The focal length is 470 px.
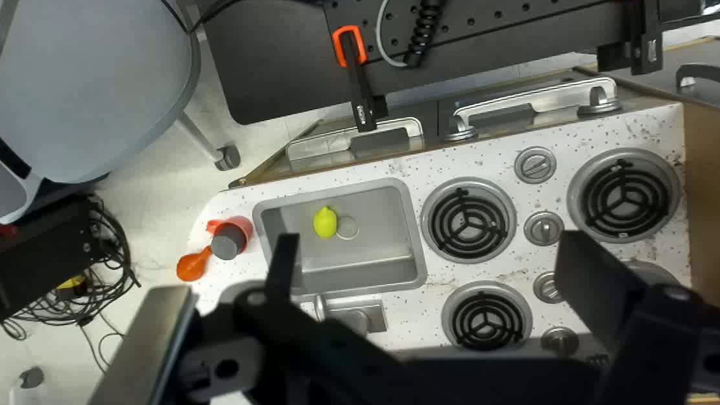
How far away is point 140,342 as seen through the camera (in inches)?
3.67

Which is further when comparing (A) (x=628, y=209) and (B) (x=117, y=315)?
(B) (x=117, y=315)

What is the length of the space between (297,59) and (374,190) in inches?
11.96

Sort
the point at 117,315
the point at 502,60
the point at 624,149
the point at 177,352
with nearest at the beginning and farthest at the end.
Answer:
the point at 177,352, the point at 502,60, the point at 624,149, the point at 117,315

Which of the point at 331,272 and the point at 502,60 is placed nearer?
the point at 502,60

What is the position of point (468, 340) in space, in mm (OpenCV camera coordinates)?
(168, 216, 745)

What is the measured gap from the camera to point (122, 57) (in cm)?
79.5

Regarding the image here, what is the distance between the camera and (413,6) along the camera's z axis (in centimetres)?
48.0

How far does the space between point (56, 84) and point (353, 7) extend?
0.637m

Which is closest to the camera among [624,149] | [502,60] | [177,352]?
[177,352]

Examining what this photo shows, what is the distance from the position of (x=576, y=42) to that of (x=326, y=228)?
461 millimetres

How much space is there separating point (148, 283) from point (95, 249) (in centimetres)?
21.9

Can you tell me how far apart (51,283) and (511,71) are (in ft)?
4.247

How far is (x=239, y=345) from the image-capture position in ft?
0.329

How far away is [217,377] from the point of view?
0.326ft

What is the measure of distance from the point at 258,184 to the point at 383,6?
0.352 m

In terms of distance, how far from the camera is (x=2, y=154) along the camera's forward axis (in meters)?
0.916

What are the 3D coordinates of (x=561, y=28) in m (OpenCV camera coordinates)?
(0.200, -0.174, 0.473)

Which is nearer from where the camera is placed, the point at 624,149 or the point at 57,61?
the point at 624,149

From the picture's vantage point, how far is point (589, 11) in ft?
1.521

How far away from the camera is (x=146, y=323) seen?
3.94 inches

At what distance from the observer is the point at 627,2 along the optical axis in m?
0.456

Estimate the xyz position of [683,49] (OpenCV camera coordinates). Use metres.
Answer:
(0.555, -0.263, 0.820)
